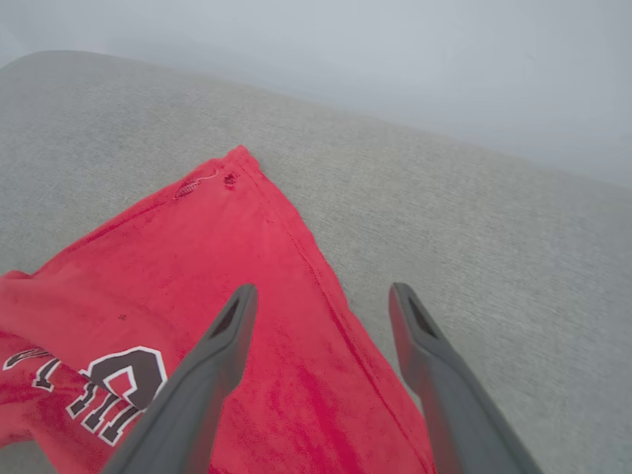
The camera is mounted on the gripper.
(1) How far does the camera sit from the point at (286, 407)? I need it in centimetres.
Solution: around 21.8 centimetres
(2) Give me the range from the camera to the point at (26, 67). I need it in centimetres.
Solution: around 46.3 centimetres
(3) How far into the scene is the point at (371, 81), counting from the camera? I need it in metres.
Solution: around 0.468 metres
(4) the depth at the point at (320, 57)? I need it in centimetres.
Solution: around 46.6 centimetres
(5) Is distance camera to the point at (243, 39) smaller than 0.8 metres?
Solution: yes
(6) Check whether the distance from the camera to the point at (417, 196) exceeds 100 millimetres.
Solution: yes
